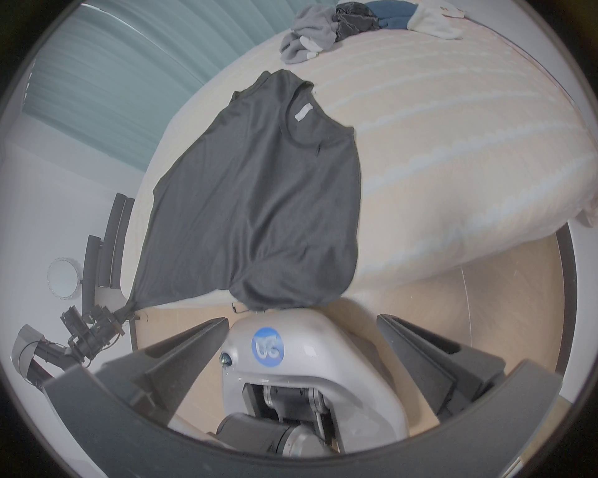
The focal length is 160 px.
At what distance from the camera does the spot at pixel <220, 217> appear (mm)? 241 mm
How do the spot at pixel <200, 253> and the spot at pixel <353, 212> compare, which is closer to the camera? the spot at pixel <353, 212>
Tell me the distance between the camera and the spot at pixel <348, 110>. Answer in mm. 182 mm
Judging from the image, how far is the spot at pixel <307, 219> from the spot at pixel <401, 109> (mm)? 188 mm
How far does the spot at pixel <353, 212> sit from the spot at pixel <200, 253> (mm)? 246 mm
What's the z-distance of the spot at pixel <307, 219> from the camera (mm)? 167 mm
